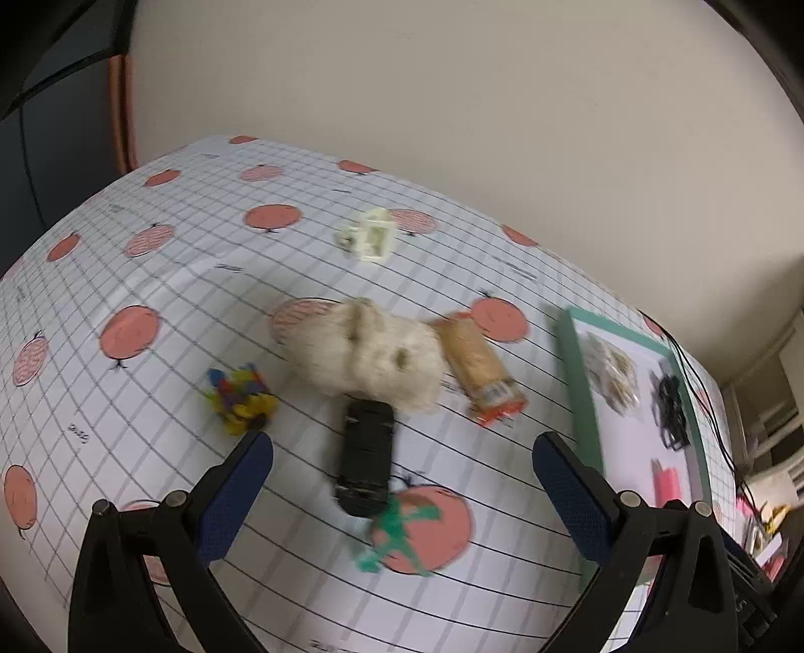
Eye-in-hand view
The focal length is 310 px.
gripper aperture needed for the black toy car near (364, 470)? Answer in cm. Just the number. 2.9
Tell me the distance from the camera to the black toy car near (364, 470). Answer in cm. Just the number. 16.4
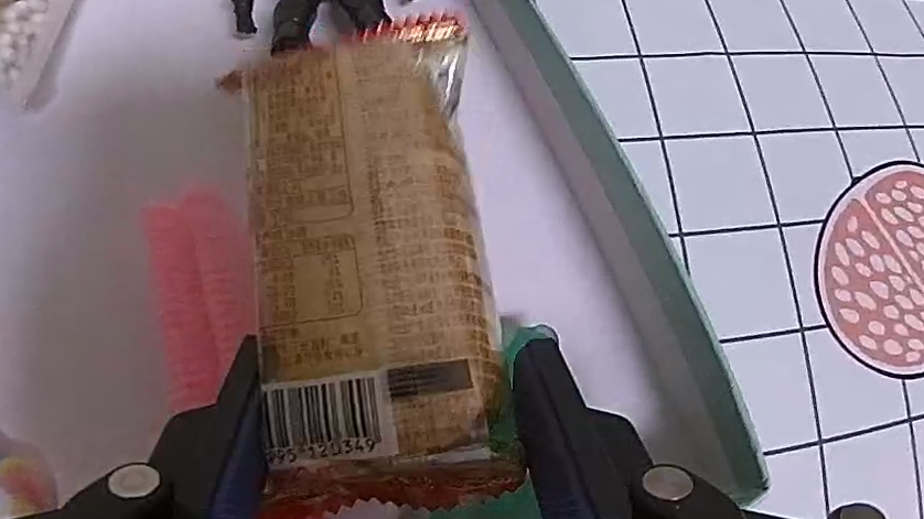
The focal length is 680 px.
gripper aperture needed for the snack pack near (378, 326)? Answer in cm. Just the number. 3.8
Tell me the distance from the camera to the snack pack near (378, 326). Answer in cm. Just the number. 10.3
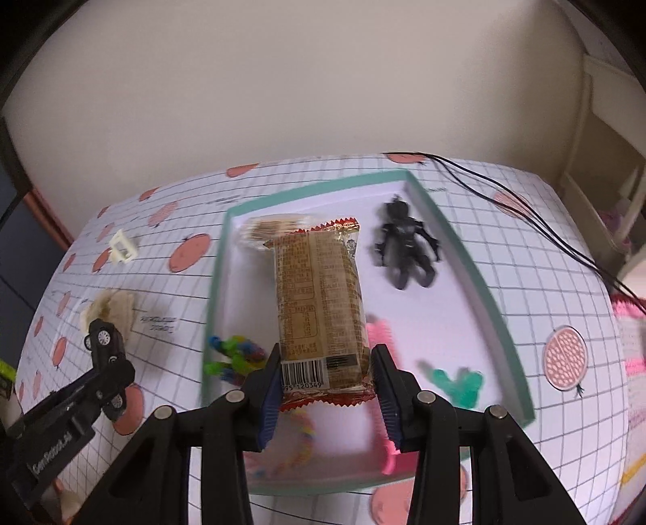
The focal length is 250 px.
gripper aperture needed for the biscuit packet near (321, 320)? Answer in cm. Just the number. 3.8
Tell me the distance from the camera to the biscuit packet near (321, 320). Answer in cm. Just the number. 10.7
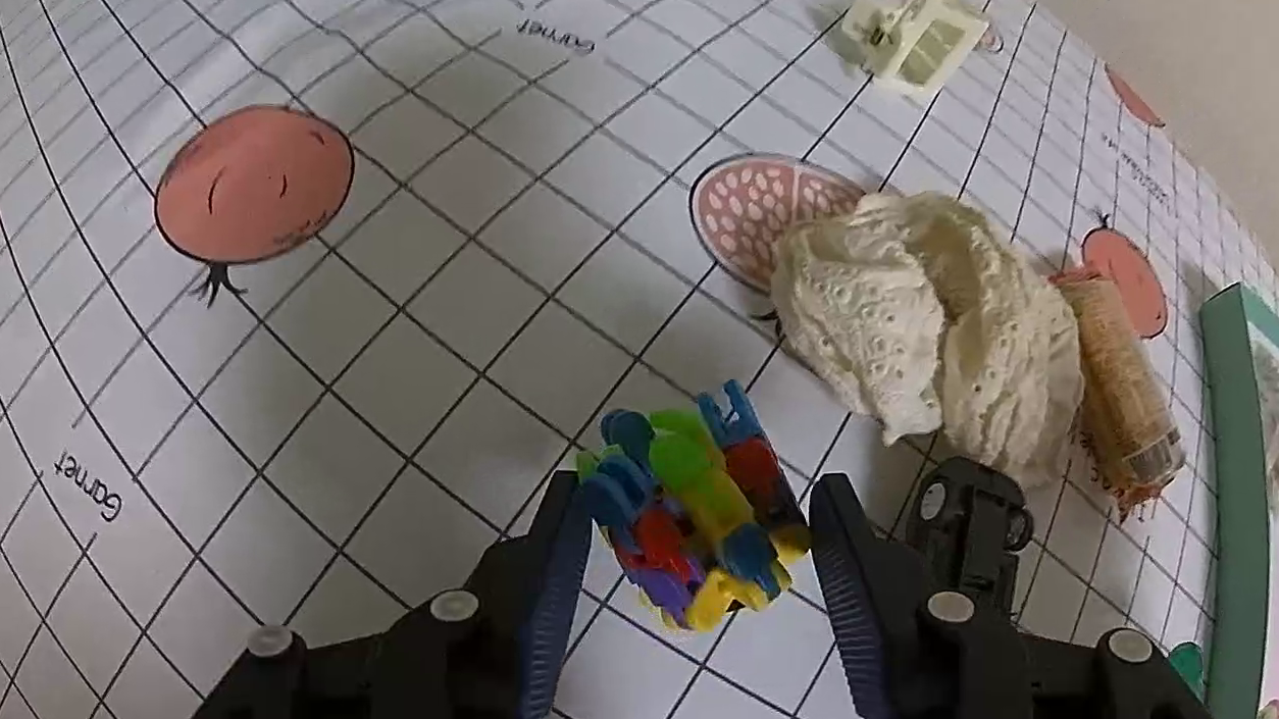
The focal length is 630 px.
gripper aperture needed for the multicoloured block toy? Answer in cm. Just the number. 3.3
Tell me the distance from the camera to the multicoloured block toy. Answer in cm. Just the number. 10.2
